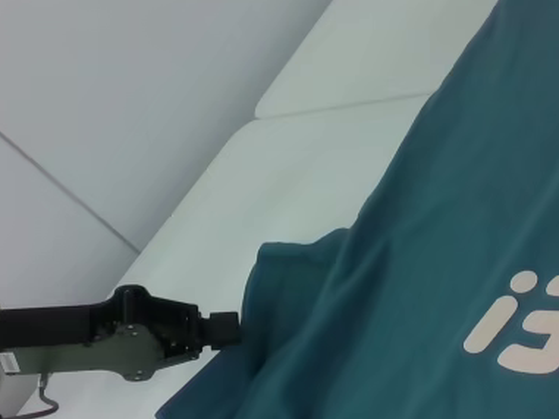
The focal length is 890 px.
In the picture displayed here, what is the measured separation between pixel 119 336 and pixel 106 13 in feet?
1.480

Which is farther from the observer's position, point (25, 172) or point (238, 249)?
point (25, 172)

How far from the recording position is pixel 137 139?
2.943 ft

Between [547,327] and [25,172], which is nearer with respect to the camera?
[547,327]

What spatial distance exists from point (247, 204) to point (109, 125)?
8.06 inches

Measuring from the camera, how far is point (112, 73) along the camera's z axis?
2.877 ft

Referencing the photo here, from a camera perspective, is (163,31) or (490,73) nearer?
(490,73)

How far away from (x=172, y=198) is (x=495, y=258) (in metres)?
0.508

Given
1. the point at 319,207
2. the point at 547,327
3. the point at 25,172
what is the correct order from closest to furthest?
the point at 547,327 < the point at 319,207 < the point at 25,172

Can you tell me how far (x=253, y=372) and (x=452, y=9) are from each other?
34.7cm

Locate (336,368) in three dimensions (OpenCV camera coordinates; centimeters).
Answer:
(3.2, 9.0, 49.8)

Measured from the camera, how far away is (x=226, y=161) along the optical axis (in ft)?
2.823

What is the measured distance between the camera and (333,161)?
2.265ft

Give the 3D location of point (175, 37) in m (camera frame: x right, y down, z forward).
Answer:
(-0.105, -0.173, 0.902)

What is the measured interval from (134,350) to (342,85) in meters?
0.353

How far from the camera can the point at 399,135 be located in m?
0.641

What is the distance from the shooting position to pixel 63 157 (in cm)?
86.4

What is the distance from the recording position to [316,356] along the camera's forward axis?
510mm

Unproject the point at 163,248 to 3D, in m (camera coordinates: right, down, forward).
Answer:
(-0.108, 0.036, 0.824)

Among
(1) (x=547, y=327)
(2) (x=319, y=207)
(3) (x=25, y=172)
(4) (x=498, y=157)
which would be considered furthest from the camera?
(3) (x=25, y=172)

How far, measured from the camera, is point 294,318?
567 mm

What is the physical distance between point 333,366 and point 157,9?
1.667 feet

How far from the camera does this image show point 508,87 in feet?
1.878
